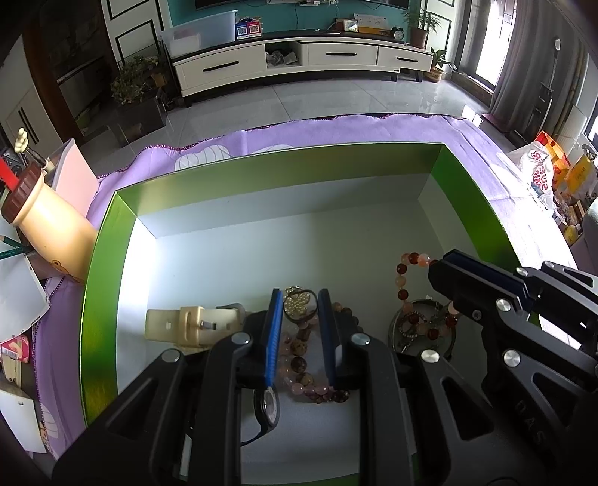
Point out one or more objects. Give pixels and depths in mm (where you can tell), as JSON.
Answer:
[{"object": "green box", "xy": [262, 168], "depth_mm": 155}, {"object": "TV cabinet", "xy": [299, 60], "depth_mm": 1266}, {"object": "cream watch strap", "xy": [191, 323], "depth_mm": 101}, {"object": "cream bottle", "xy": [49, 232]}, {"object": "pearl ring", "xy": [297, 304]}, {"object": "black watch", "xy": [267, 406], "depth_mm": 104}]

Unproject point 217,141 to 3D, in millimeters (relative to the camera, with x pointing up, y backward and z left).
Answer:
(130, -280, 111)

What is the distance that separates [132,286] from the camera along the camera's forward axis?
0.149 meters

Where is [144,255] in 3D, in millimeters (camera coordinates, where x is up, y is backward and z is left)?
(-17, -174, 140)

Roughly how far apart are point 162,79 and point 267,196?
168.5 cm

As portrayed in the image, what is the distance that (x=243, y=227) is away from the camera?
0.662 ft

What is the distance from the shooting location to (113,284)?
0.408ft

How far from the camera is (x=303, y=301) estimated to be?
15.4 cm

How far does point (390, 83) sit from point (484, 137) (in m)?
1.621

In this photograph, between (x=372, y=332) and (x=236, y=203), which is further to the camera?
(x=236, y=203)

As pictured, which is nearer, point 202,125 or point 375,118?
point 375,118

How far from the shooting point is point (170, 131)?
1162 mm

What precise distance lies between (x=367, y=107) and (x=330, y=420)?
1.486 meters

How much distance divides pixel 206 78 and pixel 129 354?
5.311 ft

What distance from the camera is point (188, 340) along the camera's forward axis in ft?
0.322

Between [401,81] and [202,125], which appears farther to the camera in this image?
[401,81]

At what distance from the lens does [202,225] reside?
0.197 m

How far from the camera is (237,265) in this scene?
0.183 m
